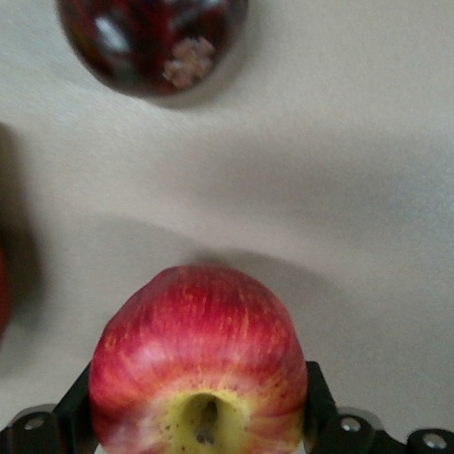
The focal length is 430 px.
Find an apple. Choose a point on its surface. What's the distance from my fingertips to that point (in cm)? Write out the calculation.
Where the fingertips would meet: at (203, 393), depth: about 16.4 cm
Apple: at (198, 378), depth: about 11.4 cm
Forward = object depth - fingertip depth = 11.4 - 16.4 = -5.0 cm
Right of the fingertips: about 0.2 cm
Down from the fingertips: about -2.3 cm
Total distance = sqrt(forward^2 + right^2 + down^2) = sqrt((-5.0)^2 + 0.2^2 + (-2.3)^2) = 5.5 cm
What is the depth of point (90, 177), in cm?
18.2
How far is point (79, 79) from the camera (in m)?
0.174
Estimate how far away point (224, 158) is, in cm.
17.8
